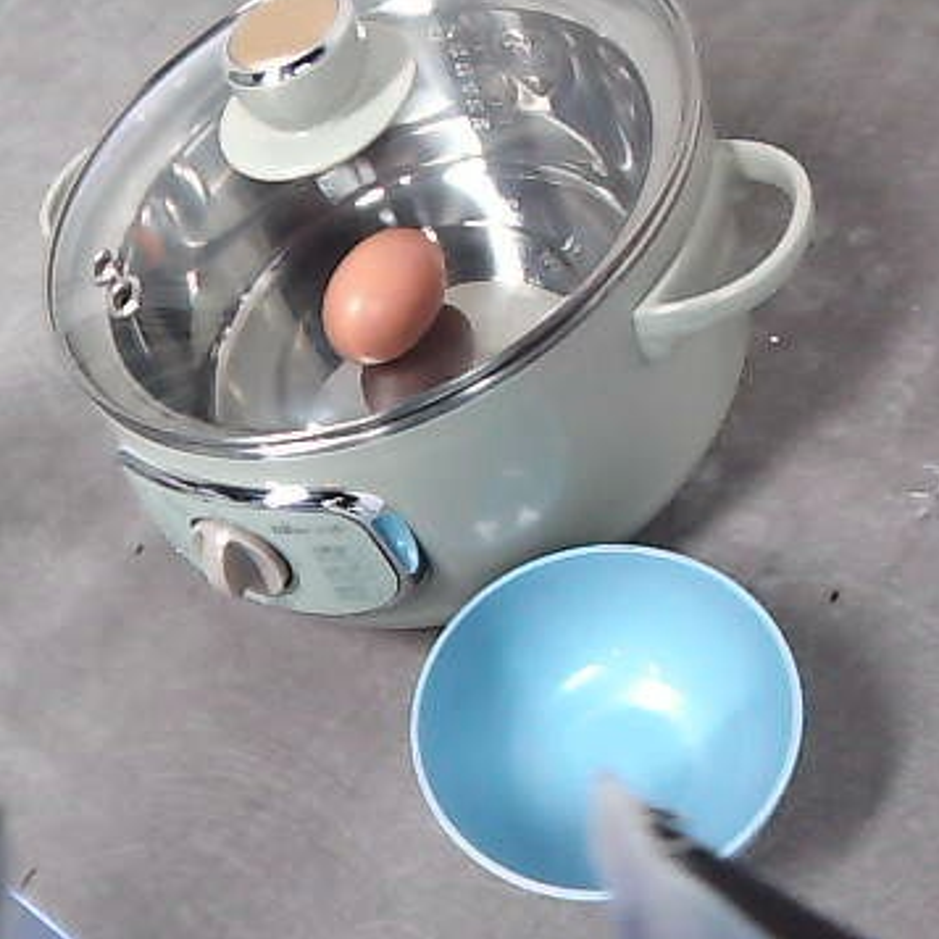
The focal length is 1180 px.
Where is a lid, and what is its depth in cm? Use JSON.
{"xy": [511, 117], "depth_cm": 45.7}
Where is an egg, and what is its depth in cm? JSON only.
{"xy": [382, 301], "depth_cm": 45.2}
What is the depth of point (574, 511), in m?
0.40
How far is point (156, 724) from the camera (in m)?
0.50
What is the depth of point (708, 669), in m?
0.40
